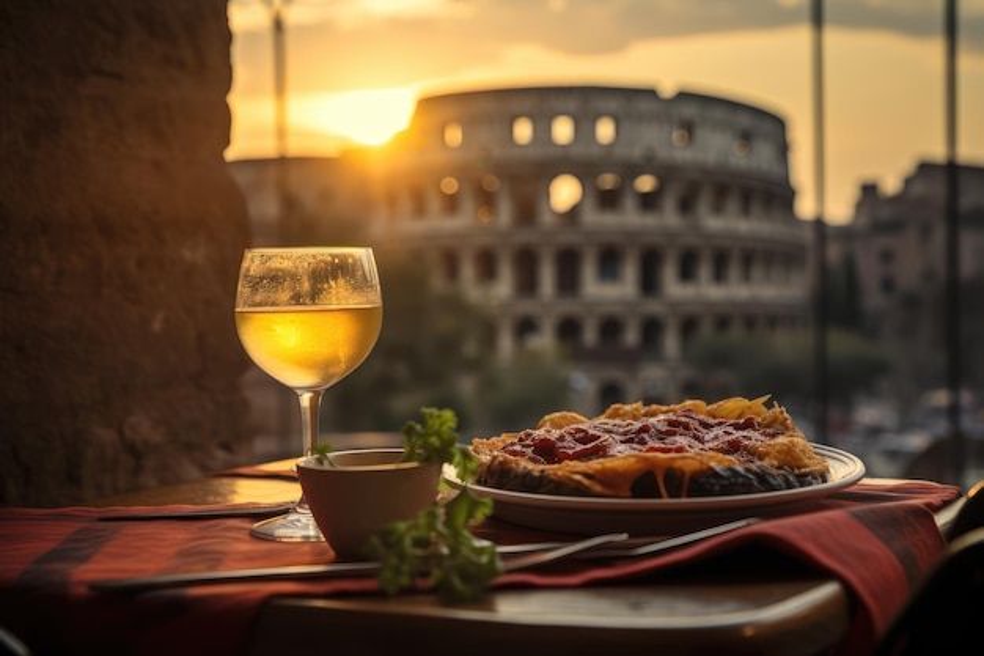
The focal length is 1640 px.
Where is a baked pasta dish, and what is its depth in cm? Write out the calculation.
Position in the image: (654, 453)
Opposite edges: (478, 456), (811, 447)
Size in the image = √((811 − 478)² + (456 − 447)²) = 333 px
Actual size ≈ 21.9 cm
Depth = focal length × actual size / size in the image = 1640 × 21.9 / 333 = 107.9 cm
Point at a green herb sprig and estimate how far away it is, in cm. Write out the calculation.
Position in the image: (439, 523)
Opposite edges: (439, 595), (440, 409)
Size in the image = √((440 − 439)² + (595 − 409)²) = 186 px
Actual size ≈ 10.1 cm
Depth = focal length × actual size / size in the image = 1640 × 10.1 / 186 = 89.1 cm
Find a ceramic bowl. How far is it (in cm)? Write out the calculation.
Position in the image: (365, 494)
Opposite edges: (308, 505), (439, 477)
Size in the image = √((439 − 308)² + (505 − 477)²) = 134 px
Actual size ≈ 7.8 cm
Depth = focal length × actual size / size in the image = 1640 × 7.8 / 134 = 95.5 cm
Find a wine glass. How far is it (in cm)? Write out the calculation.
Position in the image: (308, 335)
Opposite edges: (290, 540), (315, 247)
Size in the image = √((315 − 290)² + (540 − 247)²) = 294 px
Actual size ≈ 20.0 cm
Depth = focal length × actual size / size in the image = 1640 × 20.0 / 294 = 111.6 cm
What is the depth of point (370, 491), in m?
0.95
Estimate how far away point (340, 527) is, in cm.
95.7
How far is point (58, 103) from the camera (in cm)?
154.5
